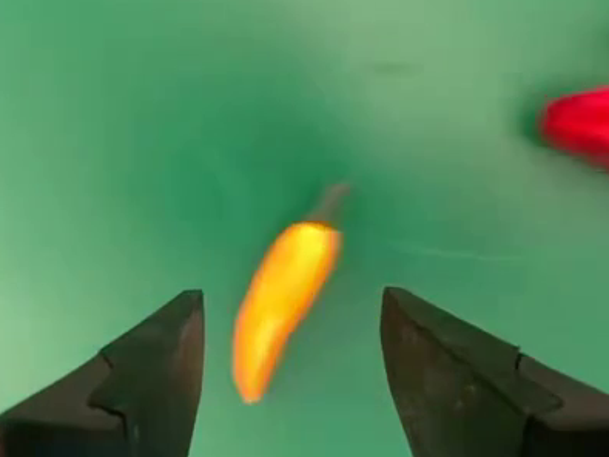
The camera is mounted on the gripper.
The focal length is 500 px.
How long is the small orange chilli please?
Roughly 6.4cm
How much is the width of the small orange chilli?
Roughly 1.8cm
I'd like the distance from the camera to the small orange chilli.
Roughly 13.5cm
